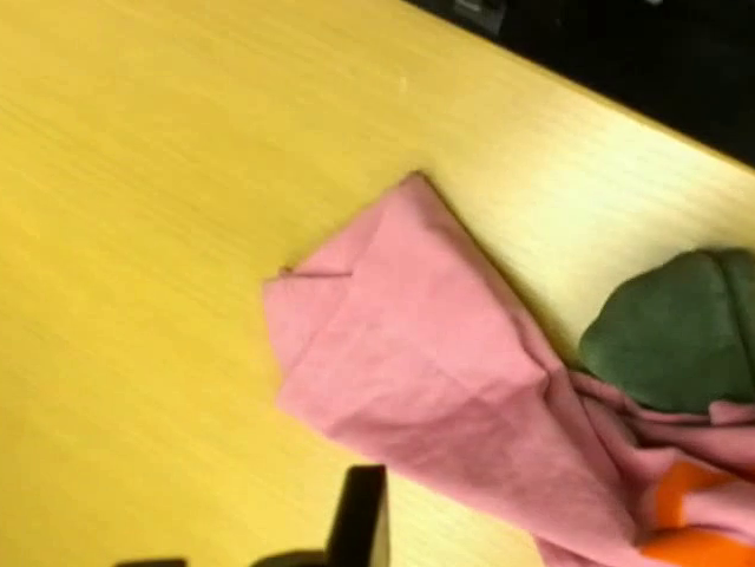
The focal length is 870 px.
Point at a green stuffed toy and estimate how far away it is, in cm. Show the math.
Position in the image: (674, 337)
Endpoints: (674, 256), (674, 412)
Apparent size = 412 - 256 = 156 px
True size ~ 6.5 cm
Depth = focal length * true size / apparent size = 870 * 6.5 / 156 = 36.2 cm
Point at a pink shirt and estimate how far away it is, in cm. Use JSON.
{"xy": [452, 371], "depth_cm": 40.3}
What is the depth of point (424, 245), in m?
0.390
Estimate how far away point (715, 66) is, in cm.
111.6
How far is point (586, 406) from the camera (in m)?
0.377
